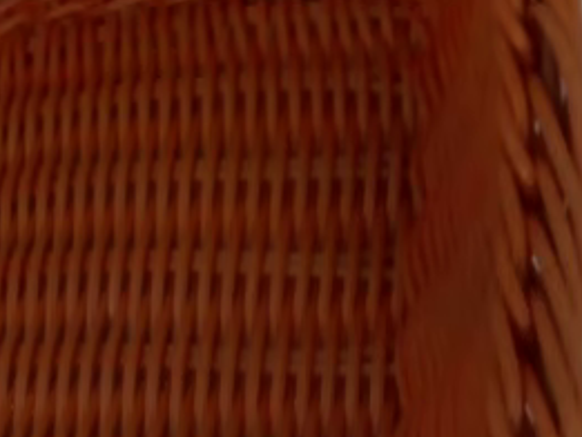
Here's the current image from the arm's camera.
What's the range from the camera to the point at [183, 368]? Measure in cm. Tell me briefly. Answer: Looking through the camera, the point at [183, 368] is about 34.1 centimetres away.
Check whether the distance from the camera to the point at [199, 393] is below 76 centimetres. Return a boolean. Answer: True
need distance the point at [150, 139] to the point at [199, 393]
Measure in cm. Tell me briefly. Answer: Between the point at [150, 139] and the point at [199, 393], the distance is 7.6 centimetres.
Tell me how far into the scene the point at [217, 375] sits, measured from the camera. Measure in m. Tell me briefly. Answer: Seen from the camera, the point at [217, 375] lies at a depth of 0.342 metres.
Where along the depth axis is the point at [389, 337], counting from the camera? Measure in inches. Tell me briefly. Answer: In this image, the depth of the point at [389, 337] is roughly 13.1 inches.
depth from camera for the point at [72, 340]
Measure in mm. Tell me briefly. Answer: The camera is separated from the point at [72, 340] by 352 millimetres.
